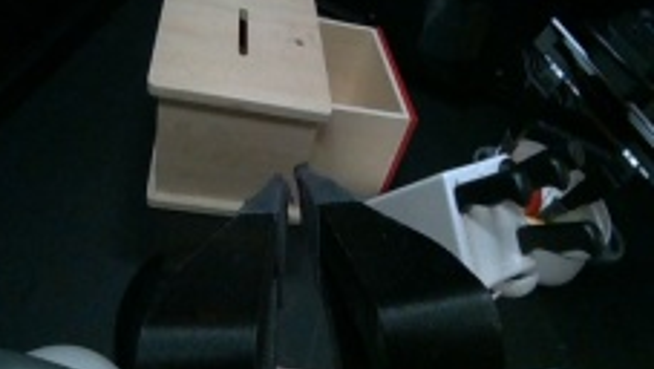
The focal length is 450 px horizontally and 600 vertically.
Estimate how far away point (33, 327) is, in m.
0.323
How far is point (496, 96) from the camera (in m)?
0.617
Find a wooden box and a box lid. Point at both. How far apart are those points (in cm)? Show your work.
Wooden box: at (237, 79), depth ~ 34.1 cm
Box lid: at (223, 38), depth ~ 36.6 cm
Difference across the image ~ 3.0 cm
Depth difference = 36.6 - 34.1 = 2.5 cm
Straight-line distance = sqrt(difference across the image**2 + depth difference**2) = sqrt(3.0**2 + 2.5**2) = 3.9 cm
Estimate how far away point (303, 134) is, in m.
0.358
